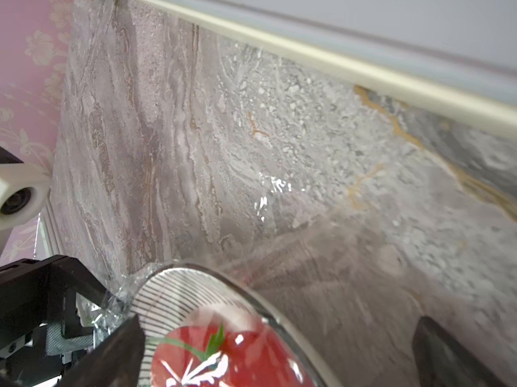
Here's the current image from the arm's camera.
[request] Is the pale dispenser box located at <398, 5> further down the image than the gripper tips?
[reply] No
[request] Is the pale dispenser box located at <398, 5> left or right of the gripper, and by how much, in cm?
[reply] Right: 2.0 centimetres
